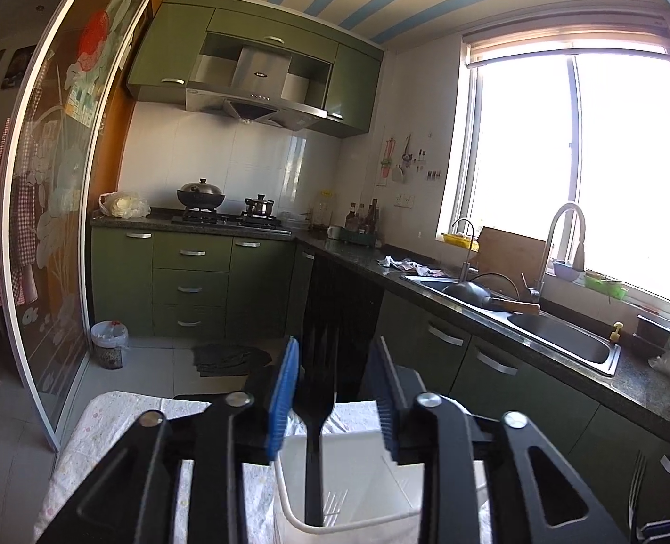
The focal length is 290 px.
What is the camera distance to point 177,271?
4.895 ft

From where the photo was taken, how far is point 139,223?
1.31 metres

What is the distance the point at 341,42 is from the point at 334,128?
719 millimetres

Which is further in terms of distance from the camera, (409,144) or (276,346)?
(276,346)

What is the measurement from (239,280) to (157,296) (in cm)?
52.0

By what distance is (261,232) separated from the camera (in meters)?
1.67

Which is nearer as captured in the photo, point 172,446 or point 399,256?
point 172,446

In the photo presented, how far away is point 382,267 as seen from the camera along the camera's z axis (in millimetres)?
1233

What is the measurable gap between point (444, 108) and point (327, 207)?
3.979 ft

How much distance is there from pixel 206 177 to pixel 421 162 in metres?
1.50

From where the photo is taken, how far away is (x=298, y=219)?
226.3 cm

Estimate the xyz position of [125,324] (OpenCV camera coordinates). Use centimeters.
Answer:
(-126.6, 31.5, 140.2)

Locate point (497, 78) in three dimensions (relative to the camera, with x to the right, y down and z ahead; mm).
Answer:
(956, -1140, 1221)

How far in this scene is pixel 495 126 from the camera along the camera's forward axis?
1287 mm

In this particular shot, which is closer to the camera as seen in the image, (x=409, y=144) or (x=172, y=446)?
(x=172, y=446)

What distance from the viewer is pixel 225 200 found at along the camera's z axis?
2.01 m

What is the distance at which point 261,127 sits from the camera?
6.528 feet
